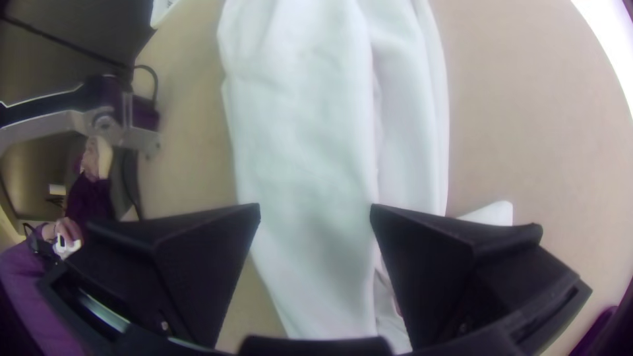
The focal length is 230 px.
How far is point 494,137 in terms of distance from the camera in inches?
5.58

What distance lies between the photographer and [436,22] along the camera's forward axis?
0.166 metres

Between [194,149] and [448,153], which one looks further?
[194,149]

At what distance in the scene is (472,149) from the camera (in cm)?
14.8

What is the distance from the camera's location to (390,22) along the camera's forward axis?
160 millimetres

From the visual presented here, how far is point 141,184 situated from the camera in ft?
0.984

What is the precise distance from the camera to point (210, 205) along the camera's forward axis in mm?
233

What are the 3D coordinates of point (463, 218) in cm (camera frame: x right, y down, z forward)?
(11.3, 5.2, 14.3)

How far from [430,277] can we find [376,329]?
142mm

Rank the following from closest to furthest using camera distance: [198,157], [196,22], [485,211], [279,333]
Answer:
[485,211] → [279,333] → [198,157] → [196,22]

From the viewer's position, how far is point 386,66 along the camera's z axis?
159 mm

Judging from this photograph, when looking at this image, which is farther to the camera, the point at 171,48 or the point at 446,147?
the point at 171,48

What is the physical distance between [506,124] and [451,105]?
0.055 meters

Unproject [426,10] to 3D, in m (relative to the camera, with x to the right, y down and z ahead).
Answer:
(0.103, -0.133, 0.165)

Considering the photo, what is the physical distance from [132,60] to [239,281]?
54.4cm

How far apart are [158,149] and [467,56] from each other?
404 mm

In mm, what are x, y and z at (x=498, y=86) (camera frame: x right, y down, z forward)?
(156, -55, 143)

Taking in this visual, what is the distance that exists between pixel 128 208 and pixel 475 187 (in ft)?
1.747

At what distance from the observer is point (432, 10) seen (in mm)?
168

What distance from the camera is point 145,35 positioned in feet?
1.220

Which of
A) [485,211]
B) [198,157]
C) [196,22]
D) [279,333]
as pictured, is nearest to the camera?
[485,211]

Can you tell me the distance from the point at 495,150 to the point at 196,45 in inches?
15.39

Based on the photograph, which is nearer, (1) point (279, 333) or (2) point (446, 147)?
(2) point (446, 147)
